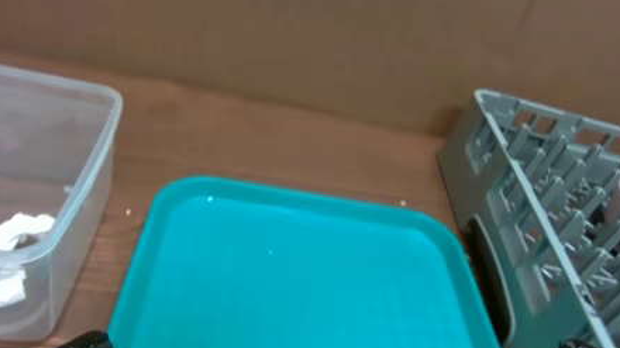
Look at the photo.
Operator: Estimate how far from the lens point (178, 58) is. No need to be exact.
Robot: 58 cm.
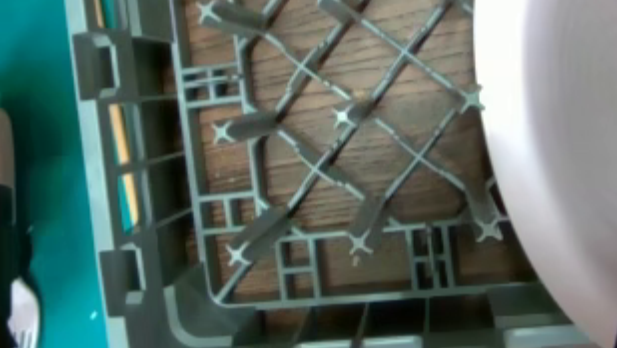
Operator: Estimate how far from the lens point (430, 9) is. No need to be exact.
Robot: 34 cm.
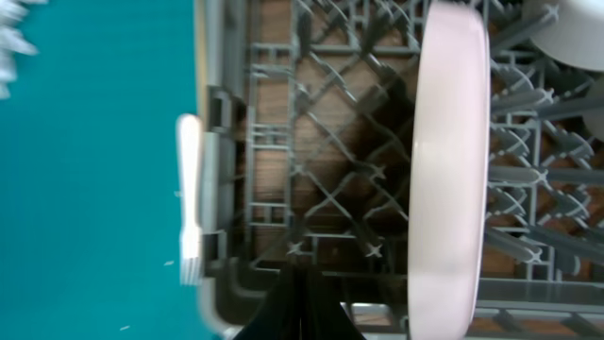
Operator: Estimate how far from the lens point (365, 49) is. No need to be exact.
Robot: 27 cm.
